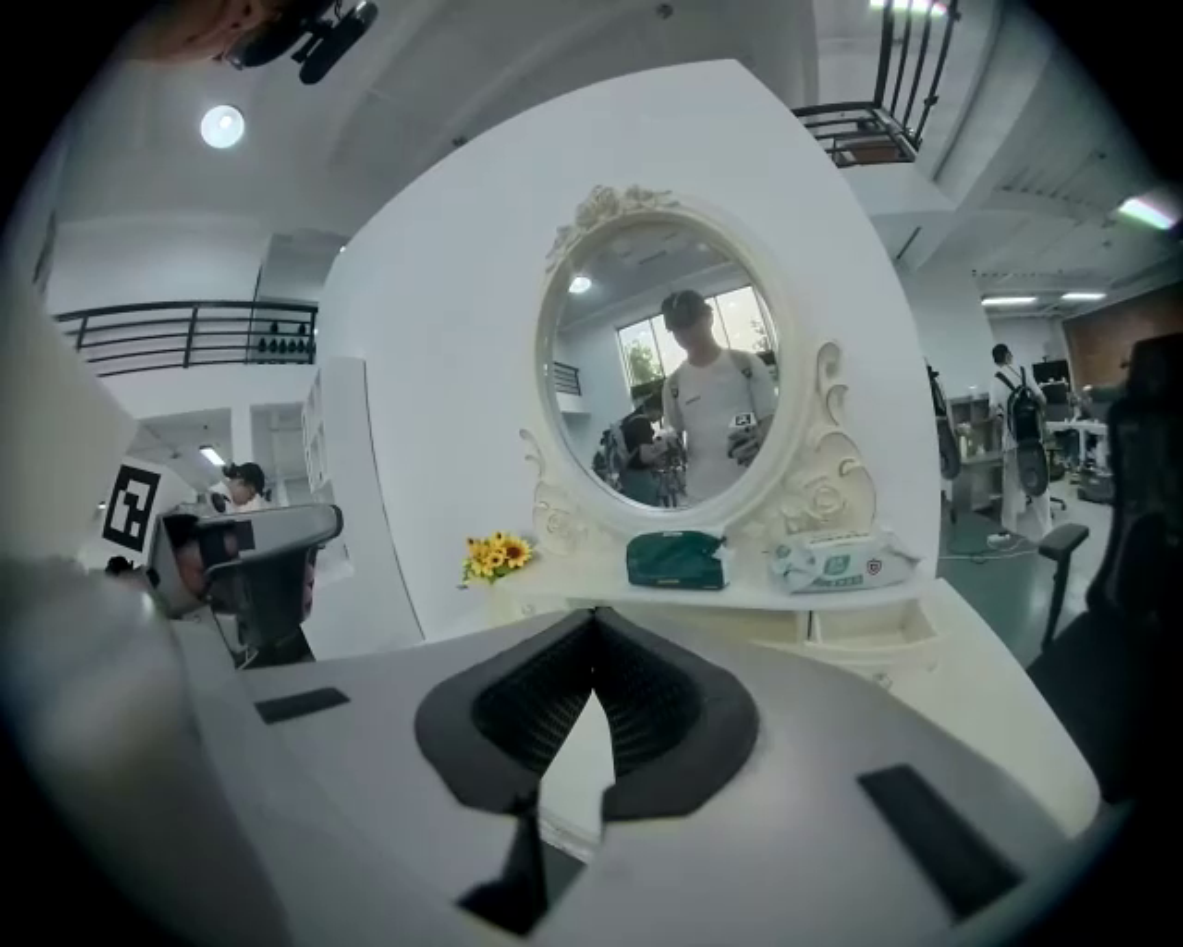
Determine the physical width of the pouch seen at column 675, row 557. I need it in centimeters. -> 8.6
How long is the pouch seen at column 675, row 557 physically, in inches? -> 5.9
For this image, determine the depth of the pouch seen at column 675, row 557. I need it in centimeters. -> 40.4
